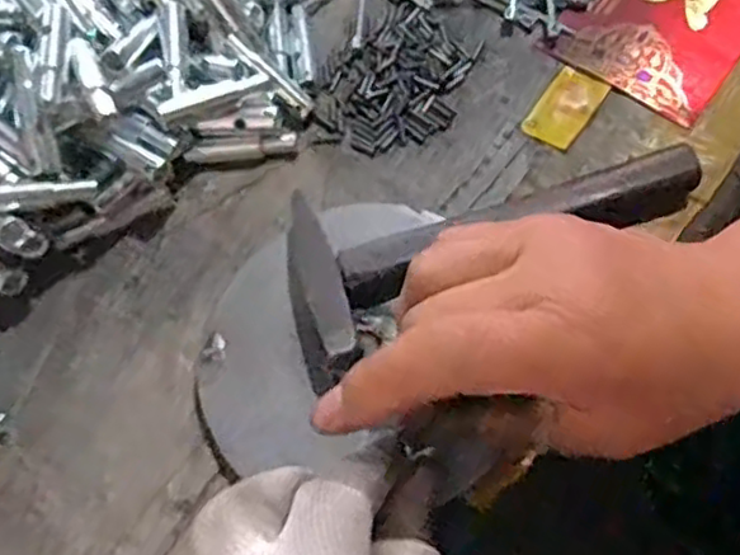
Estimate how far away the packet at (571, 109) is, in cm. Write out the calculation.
Endpoints: (588, 75), (540, 145)
True size ≈ 4.0 cm
Size in the image = √((588 - 540)² + (145 - 75)²) = 85 px
Focal length ≈ 810 px
Depth = focal length × true size / size in the image = 810 × 4.0 / 85 = 38.1 cm
